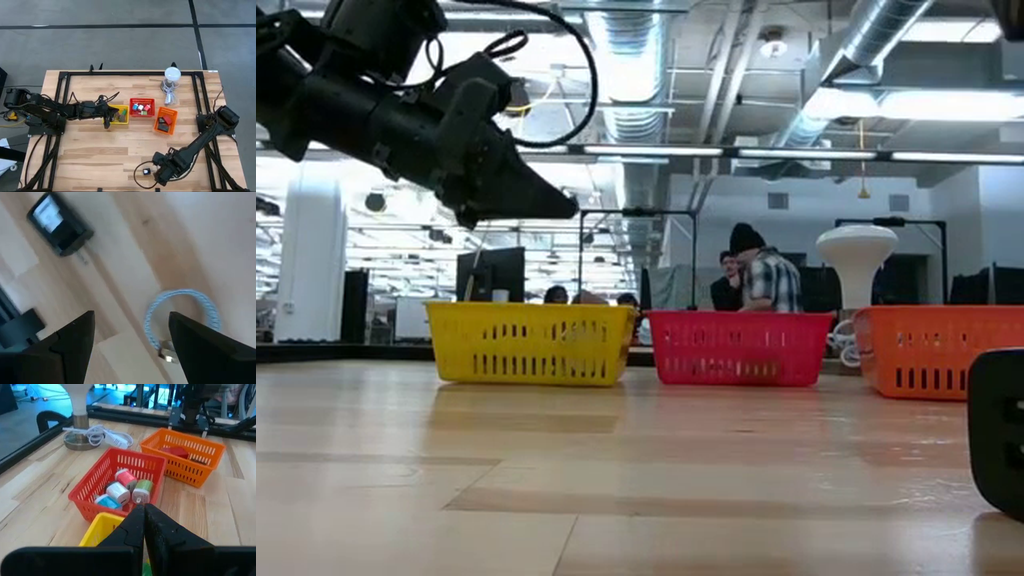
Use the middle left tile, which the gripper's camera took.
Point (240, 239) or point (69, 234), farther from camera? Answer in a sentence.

Point (240, 239), it's more distant.

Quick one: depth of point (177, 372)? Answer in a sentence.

It's about 184 millimetres away.

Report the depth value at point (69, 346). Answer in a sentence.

I'd estimate 64 millimetres.

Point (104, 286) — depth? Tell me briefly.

165 millimetres or so.

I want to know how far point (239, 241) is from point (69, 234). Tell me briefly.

Looks like 137 millimetres.

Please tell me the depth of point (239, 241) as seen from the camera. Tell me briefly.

Close to 148 millimetres.

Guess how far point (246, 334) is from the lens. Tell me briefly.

168 millimetres from the camera.

